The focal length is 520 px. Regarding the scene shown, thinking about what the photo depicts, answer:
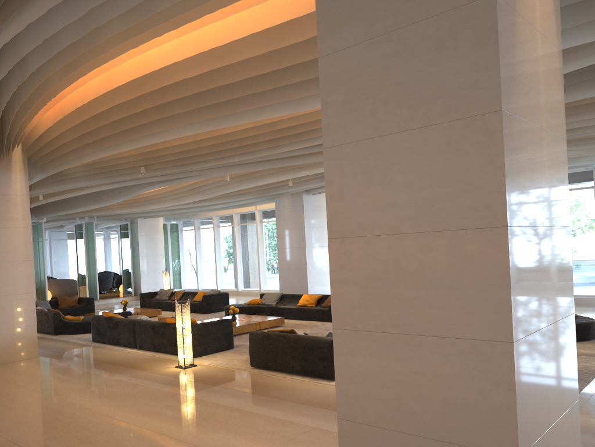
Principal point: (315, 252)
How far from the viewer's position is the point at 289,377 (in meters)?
7.30

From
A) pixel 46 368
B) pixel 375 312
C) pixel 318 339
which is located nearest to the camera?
pixel 375 312

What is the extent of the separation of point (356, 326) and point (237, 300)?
16.6 meters

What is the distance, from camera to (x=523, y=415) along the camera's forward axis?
286 centimetres

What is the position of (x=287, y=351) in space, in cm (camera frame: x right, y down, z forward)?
(-40, 141, 743)

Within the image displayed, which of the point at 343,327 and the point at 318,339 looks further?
the point at 318,339

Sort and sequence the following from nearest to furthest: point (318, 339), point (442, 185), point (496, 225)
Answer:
point (496, 225) → point (442, 185) → point (318, 339)

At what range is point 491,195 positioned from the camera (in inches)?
111

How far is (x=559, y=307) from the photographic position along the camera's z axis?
3.44m

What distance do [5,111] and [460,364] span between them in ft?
25.3

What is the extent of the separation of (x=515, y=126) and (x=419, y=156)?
551 mm

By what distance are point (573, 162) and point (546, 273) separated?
35.5 ft

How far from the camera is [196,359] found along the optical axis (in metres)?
8.90

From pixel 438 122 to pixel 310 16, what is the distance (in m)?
2.57

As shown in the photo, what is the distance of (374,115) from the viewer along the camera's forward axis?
3290 millimetres

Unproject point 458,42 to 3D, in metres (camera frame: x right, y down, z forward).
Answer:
(0.81, -1.19, 2.91)

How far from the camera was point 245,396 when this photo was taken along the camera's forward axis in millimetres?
6518

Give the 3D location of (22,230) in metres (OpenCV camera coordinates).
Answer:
(-5.58, -0.43, 9.83)

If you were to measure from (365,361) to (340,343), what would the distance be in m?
0.23

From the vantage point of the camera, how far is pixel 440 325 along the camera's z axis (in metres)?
3.05

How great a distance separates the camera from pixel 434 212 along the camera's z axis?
10.00 ft

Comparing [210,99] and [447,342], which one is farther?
[210,99]

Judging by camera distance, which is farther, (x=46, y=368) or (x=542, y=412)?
(x=46, y=368)
